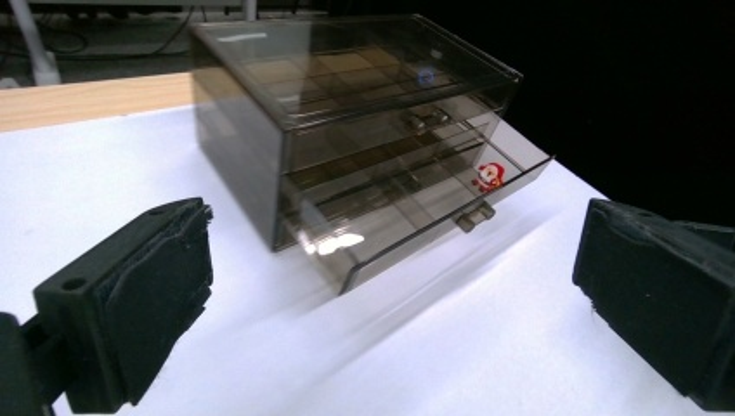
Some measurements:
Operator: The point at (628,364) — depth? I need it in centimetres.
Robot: It's 26.8 cm away.
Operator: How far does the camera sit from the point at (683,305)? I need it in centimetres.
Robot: Roughly 6.5 cm from the viewpoint.
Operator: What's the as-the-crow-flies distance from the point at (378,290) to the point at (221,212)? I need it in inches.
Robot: roughly 5.1 in
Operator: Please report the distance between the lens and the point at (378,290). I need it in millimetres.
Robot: 261 mm or so.
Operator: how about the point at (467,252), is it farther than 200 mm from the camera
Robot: Yes.
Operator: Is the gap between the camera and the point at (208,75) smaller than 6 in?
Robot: No.
